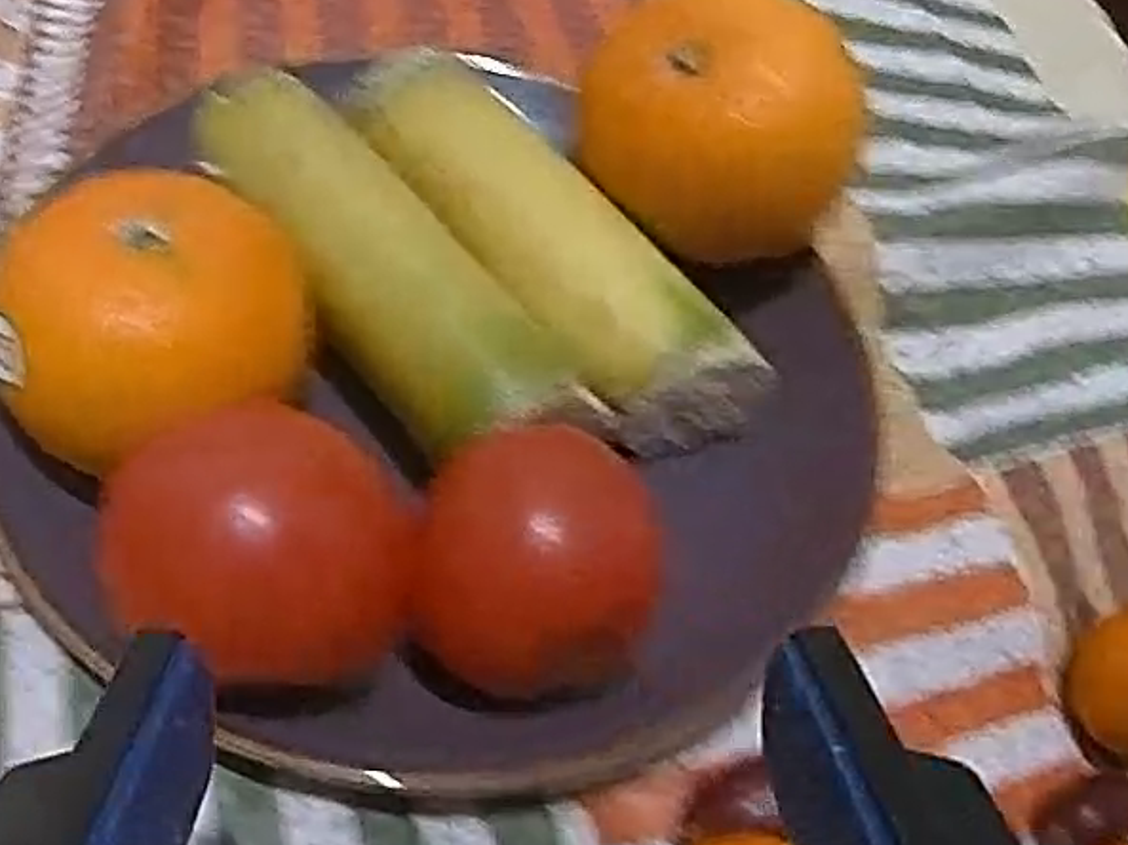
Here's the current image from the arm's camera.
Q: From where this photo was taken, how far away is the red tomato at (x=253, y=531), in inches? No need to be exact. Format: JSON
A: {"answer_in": 7}
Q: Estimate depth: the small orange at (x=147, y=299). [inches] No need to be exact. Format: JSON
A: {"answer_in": 8}
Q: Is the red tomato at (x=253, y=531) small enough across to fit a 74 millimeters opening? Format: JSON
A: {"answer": true}
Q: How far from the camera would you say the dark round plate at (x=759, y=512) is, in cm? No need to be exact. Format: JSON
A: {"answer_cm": 23}
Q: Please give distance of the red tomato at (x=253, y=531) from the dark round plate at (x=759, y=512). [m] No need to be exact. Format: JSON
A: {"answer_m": 0.11}
